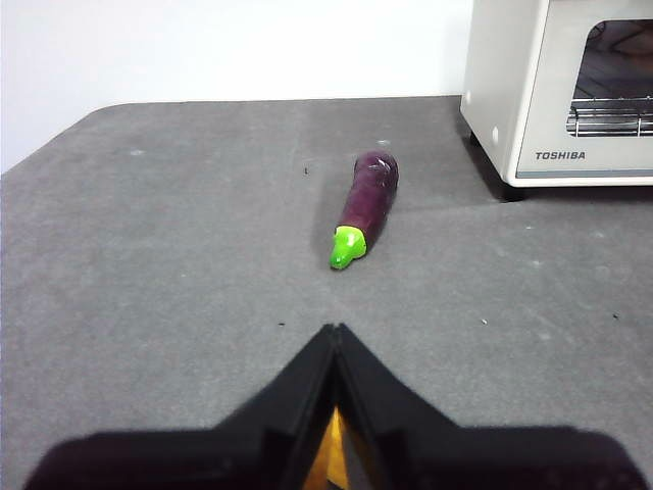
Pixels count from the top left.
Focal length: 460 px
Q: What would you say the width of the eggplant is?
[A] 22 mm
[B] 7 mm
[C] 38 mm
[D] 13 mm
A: C
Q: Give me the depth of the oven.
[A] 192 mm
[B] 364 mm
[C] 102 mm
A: B
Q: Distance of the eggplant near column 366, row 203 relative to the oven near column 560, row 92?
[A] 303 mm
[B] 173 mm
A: B
